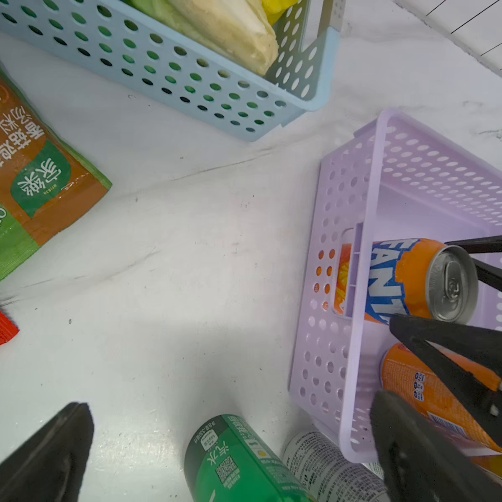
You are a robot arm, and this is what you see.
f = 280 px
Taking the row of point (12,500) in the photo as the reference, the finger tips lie above it.
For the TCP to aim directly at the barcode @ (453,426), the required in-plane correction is 205 mm right and 147 mm down.
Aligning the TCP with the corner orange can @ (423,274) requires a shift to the right.
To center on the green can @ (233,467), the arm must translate right.
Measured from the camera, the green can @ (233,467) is 186 mm away.
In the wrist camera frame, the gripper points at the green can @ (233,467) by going down.
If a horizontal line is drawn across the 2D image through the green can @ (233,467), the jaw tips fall above it.
